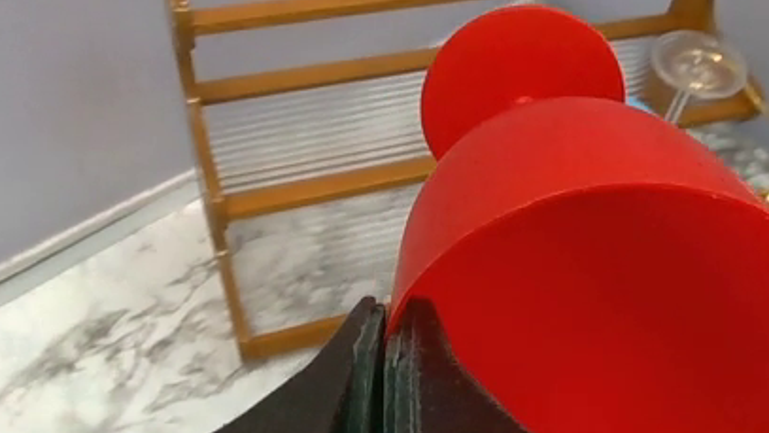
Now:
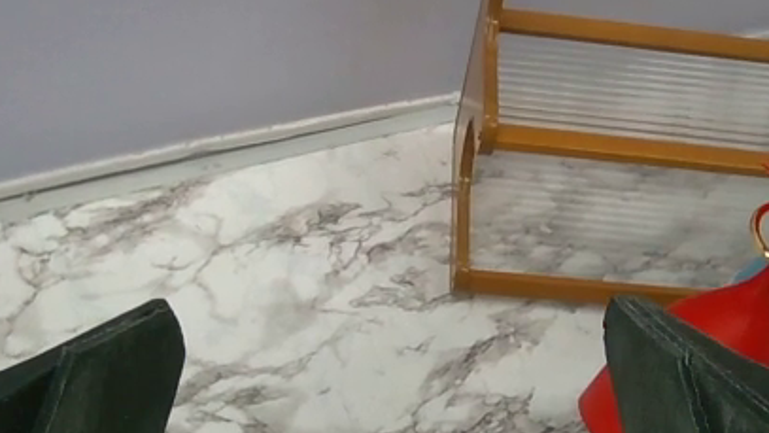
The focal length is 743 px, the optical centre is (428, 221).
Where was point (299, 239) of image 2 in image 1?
[72, 365]
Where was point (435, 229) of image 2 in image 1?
[211, 308]
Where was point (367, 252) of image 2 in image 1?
[147, 354]
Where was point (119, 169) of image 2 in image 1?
out of view
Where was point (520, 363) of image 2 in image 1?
hidden
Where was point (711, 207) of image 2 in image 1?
hidden
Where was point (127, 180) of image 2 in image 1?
out of view
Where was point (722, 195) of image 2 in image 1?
hidden
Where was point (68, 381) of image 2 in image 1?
on the gripper
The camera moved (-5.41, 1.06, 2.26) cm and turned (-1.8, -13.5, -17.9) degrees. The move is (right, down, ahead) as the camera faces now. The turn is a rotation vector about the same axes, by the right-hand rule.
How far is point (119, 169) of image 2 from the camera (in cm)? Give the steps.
In image 1: out of view, so can't triangulate
Estimated depth ≈ 67.3 cm
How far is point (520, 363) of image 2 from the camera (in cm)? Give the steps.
In image 1: hidden, so can't triangulate
Estimated depth ≈ 60.5 cm
